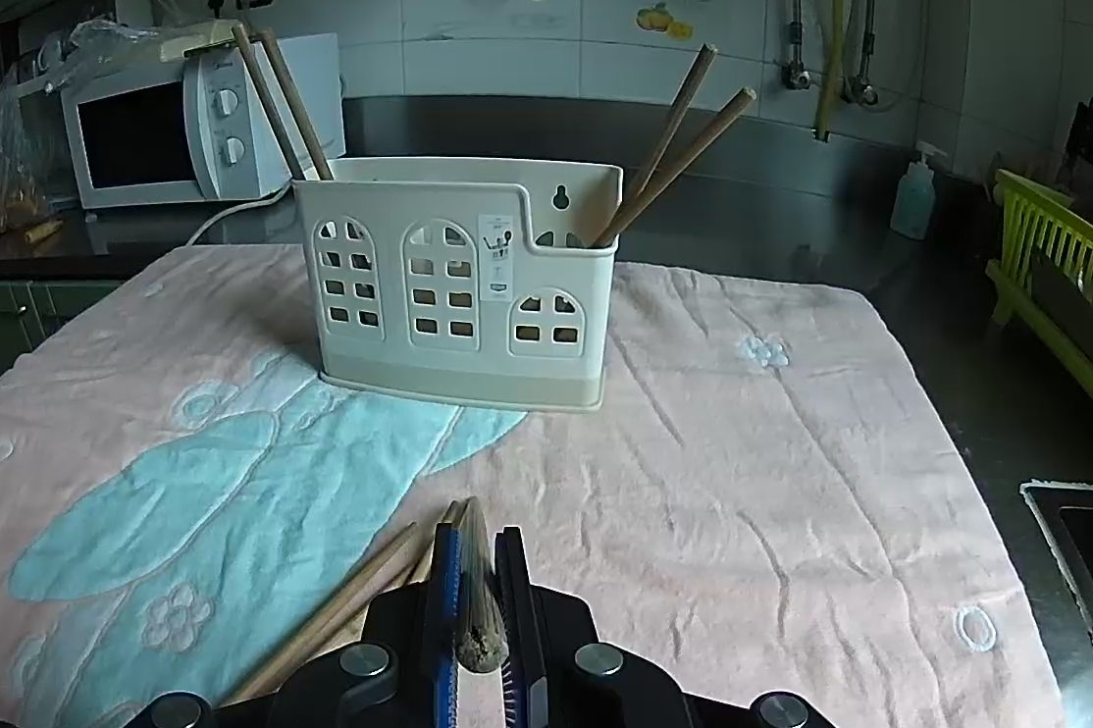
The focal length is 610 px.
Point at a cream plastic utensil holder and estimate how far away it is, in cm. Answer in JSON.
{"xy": [457, 281], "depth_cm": 34.5}
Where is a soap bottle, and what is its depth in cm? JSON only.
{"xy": [914, 192], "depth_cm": 74.5}
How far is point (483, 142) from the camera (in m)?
1.060
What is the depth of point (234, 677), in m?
0.228
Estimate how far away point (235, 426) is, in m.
0.376
